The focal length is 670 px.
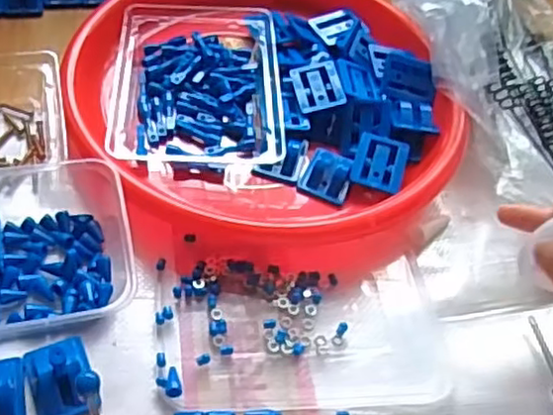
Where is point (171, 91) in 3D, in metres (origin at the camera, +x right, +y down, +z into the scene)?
(-0.082, -0.091, 0.517)

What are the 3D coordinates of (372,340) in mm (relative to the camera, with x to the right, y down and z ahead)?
(56, 78, 420)

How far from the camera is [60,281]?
0.403m

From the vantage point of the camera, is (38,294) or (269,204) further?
(269,204)

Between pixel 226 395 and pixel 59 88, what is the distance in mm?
249

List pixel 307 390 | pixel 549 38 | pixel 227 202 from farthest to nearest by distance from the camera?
pixel 549 38 > pixel 227 202 > pixel 307 390

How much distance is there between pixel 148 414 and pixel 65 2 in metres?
0.393

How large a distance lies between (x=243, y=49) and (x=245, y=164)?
0.144m

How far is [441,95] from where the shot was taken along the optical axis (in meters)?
0.529

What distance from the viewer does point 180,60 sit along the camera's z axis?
0.532 m

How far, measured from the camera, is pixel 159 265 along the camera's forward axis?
16.82 inches

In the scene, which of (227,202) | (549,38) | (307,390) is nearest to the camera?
(307,390)

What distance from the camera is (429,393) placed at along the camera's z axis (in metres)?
0.404

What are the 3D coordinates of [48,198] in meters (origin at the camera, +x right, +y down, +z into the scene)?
(-0.155, -0.006, 0.447)

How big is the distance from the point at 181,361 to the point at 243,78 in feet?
0.776

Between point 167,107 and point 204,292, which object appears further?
point 167,107

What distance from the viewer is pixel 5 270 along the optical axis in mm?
403

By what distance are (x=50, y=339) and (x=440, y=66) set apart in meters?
0.341

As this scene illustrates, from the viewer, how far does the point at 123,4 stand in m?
0.533

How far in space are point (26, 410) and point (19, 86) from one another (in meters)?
0.264

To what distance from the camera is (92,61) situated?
1.627ft

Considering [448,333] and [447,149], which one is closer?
[448,333]

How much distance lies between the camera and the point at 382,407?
1.304 ft
